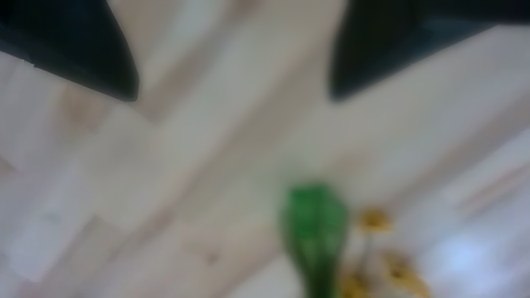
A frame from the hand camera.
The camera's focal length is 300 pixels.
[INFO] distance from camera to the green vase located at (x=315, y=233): 9 inches
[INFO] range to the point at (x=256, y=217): 12 inches
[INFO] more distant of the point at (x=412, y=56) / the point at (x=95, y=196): the point at (x=95, y=196)
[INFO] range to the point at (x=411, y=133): 10 inches
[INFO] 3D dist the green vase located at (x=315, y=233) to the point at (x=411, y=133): 5 inches
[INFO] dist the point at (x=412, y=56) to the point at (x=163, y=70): 9 inches
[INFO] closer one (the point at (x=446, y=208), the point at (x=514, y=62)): the point at (x=514, y=62)
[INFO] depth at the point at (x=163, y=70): 10 inches
